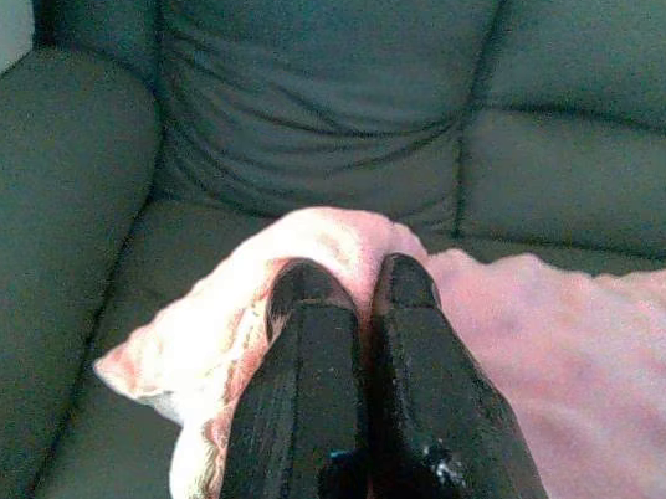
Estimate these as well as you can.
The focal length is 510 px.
Question: What's the depth of the spot at pixel (203, 423) in this frame?
Answer: about 9.7 centimetres

Question: quick check: the spot at pixel (252, 144) or the spot at pixel (90, 111) closer to cam?
Answer: the spot at pixel (90, 111)

Question: From this vantage point, how far off is the spot at pixel (133, 32)?
Answer: about 73.2 centimetres

Question: Depth to the spot at pixel (21, 238), please.
Answer: about 37.3 centimetres

Question: I want to know how far the spot at pixel (21, 238) is from the spot at pixel (425, 304).
Answer: about 38.5 centimetres

Question: How far into the scene is the spot at pixel (425, 304), counting from the camera?
Answer: about 8.1 centimetres

Question: Tell me the distance from the viewpoint to the spot at pixel (372, 55).
Answer: about 73.7 centimetres

